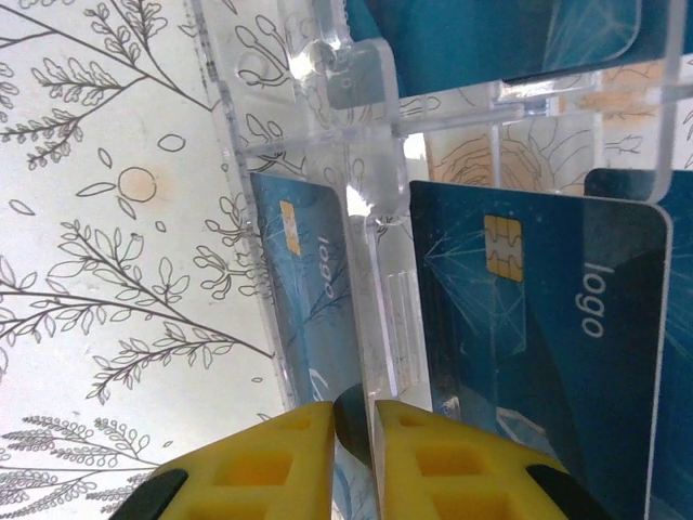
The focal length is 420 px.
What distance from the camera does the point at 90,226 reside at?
0.351 feet

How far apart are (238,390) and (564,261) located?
101 millimetres

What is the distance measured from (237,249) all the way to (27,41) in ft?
0.216

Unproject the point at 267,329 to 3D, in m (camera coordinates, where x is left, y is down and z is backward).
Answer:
(0.024, 0.021, -0.125)

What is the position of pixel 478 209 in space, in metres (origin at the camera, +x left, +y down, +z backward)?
(-0.023, -0.009, -0.075)

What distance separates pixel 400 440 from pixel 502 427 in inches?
1.07

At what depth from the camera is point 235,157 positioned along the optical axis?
109 mm

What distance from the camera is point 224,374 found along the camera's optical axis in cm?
12.6

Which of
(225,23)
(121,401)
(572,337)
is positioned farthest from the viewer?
(121,401)

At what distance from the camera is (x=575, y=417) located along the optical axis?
68 mm

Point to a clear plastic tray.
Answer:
[374,217]

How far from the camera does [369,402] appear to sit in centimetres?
8.4

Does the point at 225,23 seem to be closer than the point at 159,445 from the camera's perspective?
Yes

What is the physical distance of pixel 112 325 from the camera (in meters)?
0.115

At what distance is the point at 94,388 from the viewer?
119 mm

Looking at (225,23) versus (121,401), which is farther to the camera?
(121,401)

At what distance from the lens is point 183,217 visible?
11.1 centimetres

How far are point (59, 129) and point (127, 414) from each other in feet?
0.264
